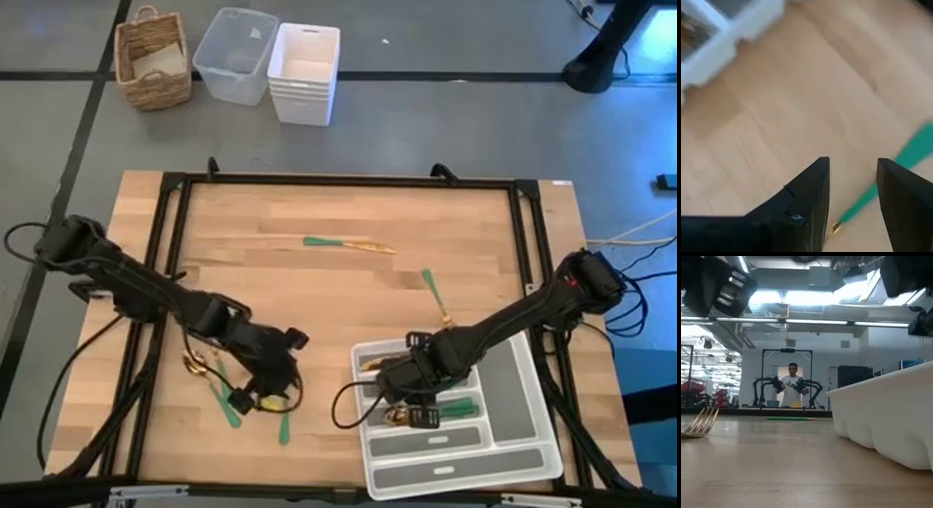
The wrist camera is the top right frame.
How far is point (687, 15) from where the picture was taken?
It's 9 in away.
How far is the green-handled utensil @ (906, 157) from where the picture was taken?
It's 8 in away.
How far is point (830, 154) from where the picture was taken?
It's 8 in away.
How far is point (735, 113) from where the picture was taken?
It's 9 in away.
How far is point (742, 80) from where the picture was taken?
It's 9 in away.
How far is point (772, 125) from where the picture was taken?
It's 8 in away.
